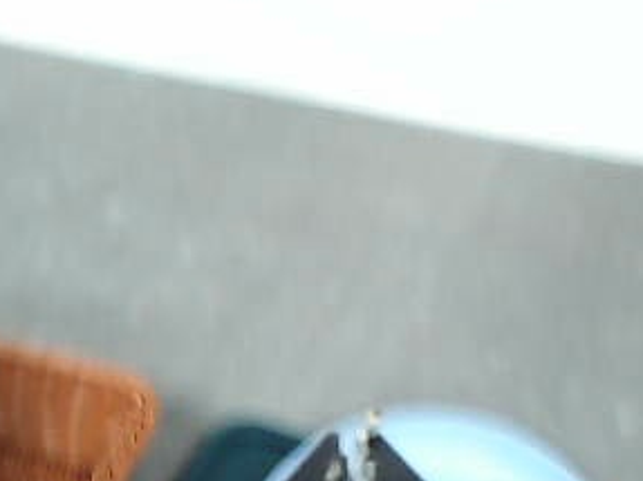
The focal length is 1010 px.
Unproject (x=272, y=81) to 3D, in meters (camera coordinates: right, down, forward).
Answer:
(-0.043, -0.140, 0.895)

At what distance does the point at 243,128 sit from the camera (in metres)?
0.85

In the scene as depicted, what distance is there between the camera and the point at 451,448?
55.9 cm

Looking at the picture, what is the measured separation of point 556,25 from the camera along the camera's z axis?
2.489 feet

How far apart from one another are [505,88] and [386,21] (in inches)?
4.31

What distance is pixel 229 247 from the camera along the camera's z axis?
2.418 ft

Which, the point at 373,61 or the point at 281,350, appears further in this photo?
the point at 373,61

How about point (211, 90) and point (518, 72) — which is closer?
point (518, 72)

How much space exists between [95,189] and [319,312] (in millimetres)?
227

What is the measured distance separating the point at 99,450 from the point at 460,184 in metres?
0.35

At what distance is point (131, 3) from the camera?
35.40 inches

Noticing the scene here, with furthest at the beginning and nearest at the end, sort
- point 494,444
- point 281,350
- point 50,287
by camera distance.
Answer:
1. point 50,287
2. point 281,350
3. point 494,444

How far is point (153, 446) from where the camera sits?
1.977 feet

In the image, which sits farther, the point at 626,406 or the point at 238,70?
the point at 238,70

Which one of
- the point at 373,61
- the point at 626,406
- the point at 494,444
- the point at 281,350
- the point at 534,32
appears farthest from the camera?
the point at 373,61

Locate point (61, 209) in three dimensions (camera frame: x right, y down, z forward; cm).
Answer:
(-19.8, -2.4, 78.0)

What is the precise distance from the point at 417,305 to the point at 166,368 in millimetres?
173

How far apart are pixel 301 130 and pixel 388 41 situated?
0.336 feet

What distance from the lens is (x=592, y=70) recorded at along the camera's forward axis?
2.526ft

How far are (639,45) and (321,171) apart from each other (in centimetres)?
25.7

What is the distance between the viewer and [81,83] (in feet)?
2.99

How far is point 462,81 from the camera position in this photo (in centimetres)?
82.0

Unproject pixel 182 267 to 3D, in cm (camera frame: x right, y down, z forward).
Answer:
(-9.9, 1.9, 72.4)
